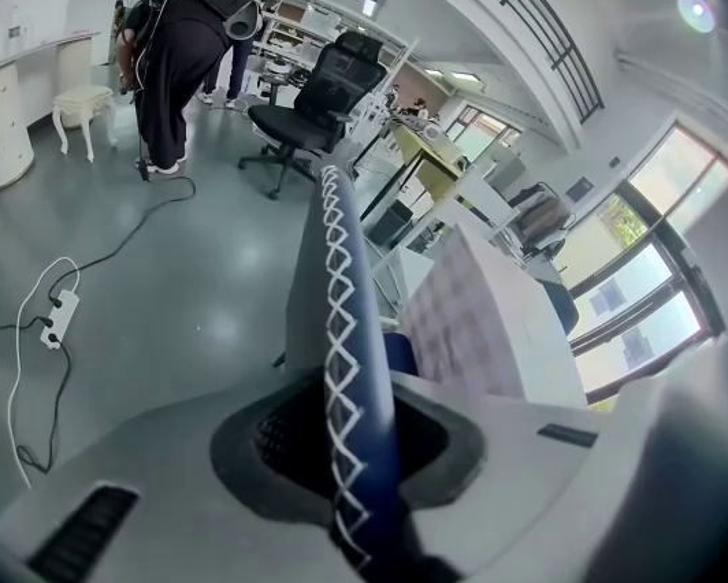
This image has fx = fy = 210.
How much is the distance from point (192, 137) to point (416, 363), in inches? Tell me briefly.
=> The distance from point (192, 137) to point (416, 363) is 81.4 inches.
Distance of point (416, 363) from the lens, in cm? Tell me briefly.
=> In camera coordinates, point (416, 363) has a depth of 46.5 centimeters.
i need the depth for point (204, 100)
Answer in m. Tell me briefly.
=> The z-distance from the camera to point (204, 100) is 1.313 meters.
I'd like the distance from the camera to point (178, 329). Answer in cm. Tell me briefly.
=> From the lens, point (178, 329) is about 60.8 centimeters away.
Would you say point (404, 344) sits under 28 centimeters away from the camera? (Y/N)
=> N
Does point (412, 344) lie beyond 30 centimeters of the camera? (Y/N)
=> Y
